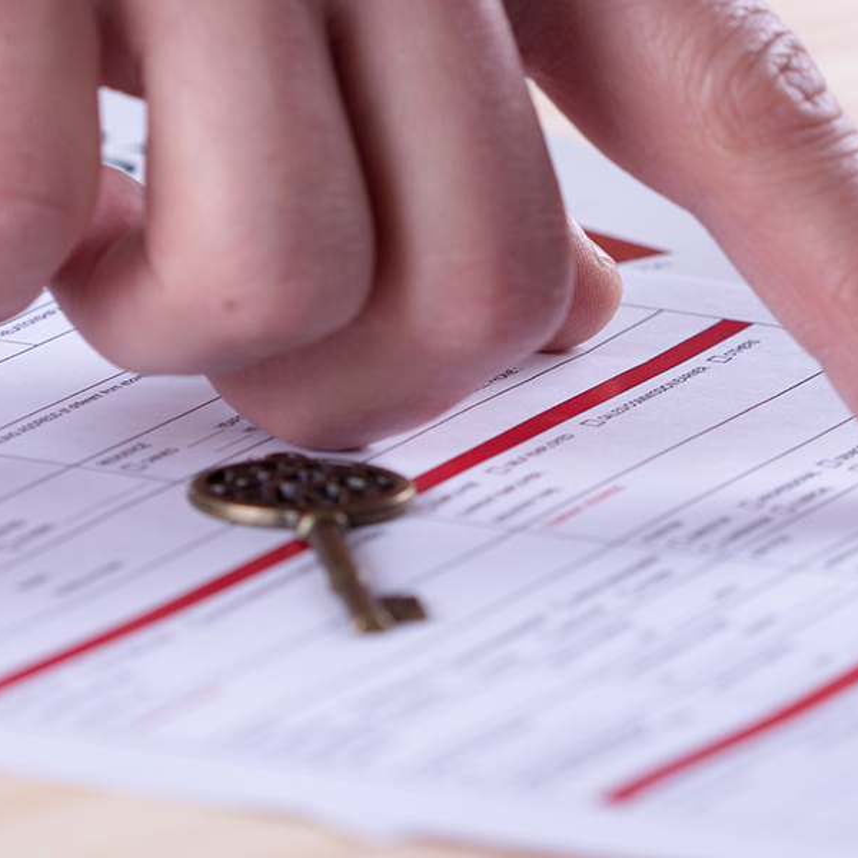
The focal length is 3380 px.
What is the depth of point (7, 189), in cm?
35.2
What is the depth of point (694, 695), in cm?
32.0
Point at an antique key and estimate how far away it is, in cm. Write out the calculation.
Pixel: (316, 518)
Edges: (226, 465), (423, 607)
Size in the image = sqrt((423 - 226)**2 + (607 - 465)**2) = 243 px
Physical size ~ 2.6 cm
Distance = focal length * physical size / size in the image = 3380 * 2.6 / 243 = 36.2 cm
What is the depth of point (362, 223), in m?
0.355
